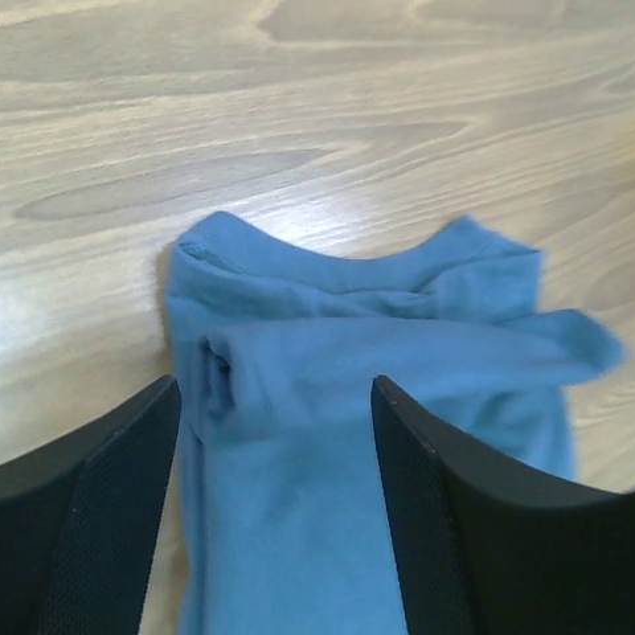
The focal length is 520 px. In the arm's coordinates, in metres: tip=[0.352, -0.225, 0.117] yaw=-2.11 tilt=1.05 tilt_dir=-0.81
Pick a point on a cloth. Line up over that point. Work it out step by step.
Cloth: at (286, 330)
Spot straight below the gripper: (195, 379)
Gap right in the picture ~ 0.038 m
Gap up in the picture ~ 0.023 m
Picture right, in the arm's axes = (cos(yaw), sin(yaw)) = (cos(-2.11), sin(-2.11)) = (-0.513, -0.858)
Picture up, in the arm's axes = (-sin(yaw), cos(yaw)) = (0.858, -0.513)
Move = gap right * picture right + gap up * picture up = 0.038 * (-0.513, -0.858) + 0.023 * (0.858, -0.513) = (0.000, -0.044) m
New position = tip + move = (0.352, -0.225) + (0.000, -0.044) = (0.352, -0.269) m
Distance to move = sqrt(0.000**2 + (-0.044)**2) = 0.044 m
Lined up before the move (within 0.02 m)? 0.044 >= 0.02, so no
